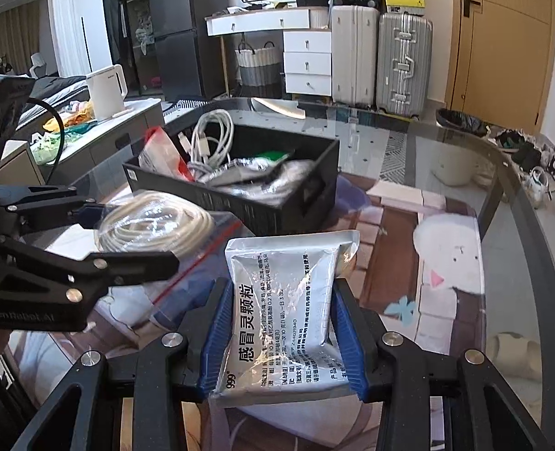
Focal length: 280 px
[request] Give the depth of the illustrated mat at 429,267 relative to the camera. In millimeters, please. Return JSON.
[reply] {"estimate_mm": 222}
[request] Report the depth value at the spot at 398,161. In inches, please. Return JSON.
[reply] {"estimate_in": 15.7}
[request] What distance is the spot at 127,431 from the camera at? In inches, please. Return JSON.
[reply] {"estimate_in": 5.0}
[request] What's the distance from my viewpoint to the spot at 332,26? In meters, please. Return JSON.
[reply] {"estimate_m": 1.454}
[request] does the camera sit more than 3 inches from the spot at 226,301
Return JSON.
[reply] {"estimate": true}
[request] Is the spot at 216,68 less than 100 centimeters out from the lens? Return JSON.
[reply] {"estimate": false}
